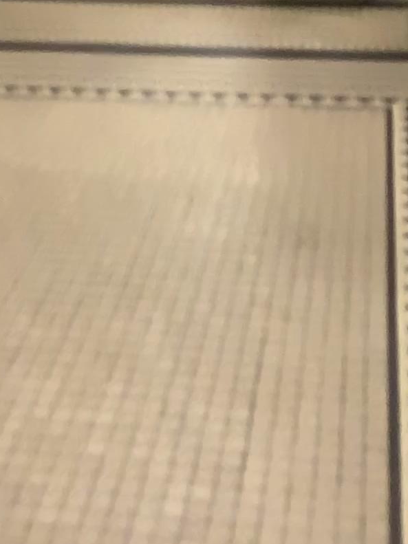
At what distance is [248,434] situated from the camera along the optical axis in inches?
85.8

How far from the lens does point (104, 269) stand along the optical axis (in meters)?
2.70

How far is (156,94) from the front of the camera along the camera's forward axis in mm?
3652

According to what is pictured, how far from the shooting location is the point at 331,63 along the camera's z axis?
3874mm

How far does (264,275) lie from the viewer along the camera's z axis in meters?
2.66

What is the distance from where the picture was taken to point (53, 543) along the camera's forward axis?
6.41 ft

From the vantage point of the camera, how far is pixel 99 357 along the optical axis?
7.87ft
